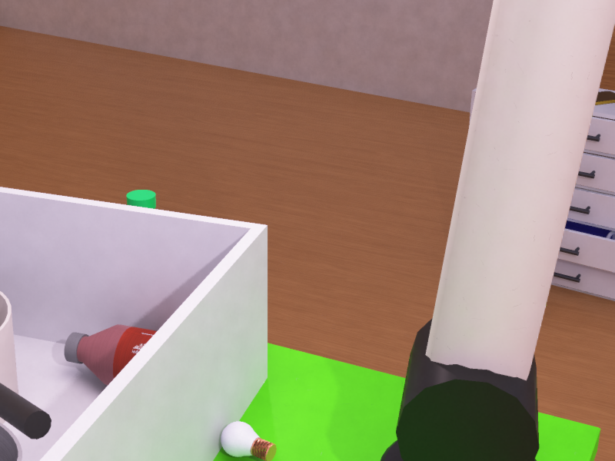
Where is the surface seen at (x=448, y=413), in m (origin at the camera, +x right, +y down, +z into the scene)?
(0.105, 0.137, 0.758)

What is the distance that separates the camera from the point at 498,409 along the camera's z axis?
2.456 ft

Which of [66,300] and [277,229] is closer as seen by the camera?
[66,300]

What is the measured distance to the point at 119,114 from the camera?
398.2cm

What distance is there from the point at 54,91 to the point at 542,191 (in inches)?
149.27

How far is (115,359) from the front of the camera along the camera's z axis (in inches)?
38.37

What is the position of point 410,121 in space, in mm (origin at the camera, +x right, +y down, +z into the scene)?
(400, -427, 3960)

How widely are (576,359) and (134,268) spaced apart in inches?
61.88

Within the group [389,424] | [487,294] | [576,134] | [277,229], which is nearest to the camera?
[576,134]

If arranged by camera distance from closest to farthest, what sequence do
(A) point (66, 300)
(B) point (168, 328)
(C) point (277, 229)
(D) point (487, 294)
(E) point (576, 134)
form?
1. (E) point (576, 134)
2. (D) point (487, 294)
3. (B) point (168, 328)
4. (A) point (66, 300)
5. (C) point (277, 229)

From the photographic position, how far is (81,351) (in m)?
1.002

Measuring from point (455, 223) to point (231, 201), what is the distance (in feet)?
8.095

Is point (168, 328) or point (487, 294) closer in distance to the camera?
point (487, 294)

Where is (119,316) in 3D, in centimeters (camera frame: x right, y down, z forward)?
(-19.4, 8.8, 104.8)

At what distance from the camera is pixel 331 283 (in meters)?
2.680

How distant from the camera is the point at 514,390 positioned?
74.9 cm

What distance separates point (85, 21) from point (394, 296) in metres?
2.970

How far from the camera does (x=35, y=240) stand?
1043 mm

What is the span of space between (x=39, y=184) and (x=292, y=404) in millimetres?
2476

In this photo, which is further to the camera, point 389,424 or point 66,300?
point 66,300

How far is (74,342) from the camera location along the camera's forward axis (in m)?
1.006

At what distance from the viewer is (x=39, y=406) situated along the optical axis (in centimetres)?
97.7

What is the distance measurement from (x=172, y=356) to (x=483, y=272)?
246mm
